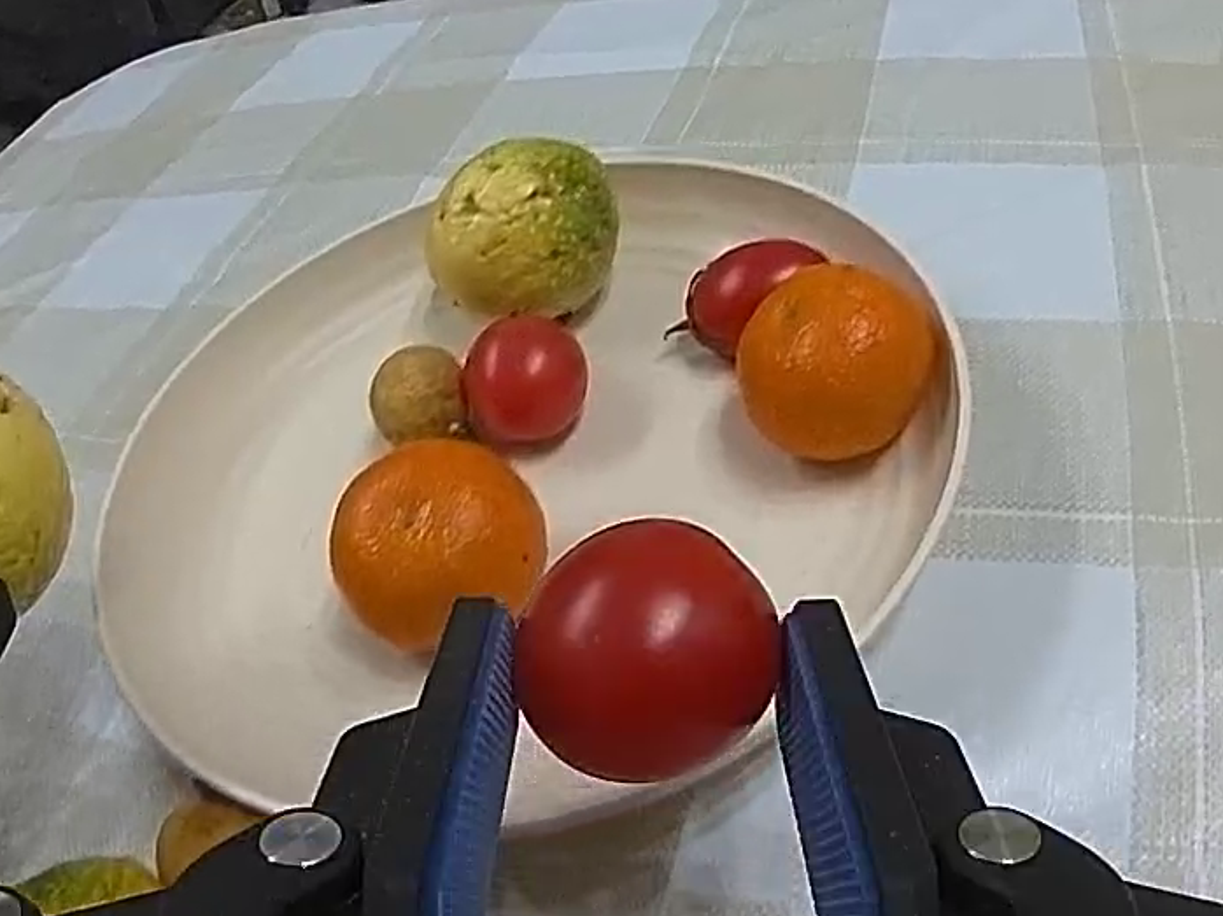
When a scanner sweeps this picture from top to bottom, does it reach the red tomato at pixel (649, 645) earlier than the guava?
Answer:
no
If the camera fired its flash, would the red tomato at pixel (649, 645) catch less of that light than the guava?
Answer:
no
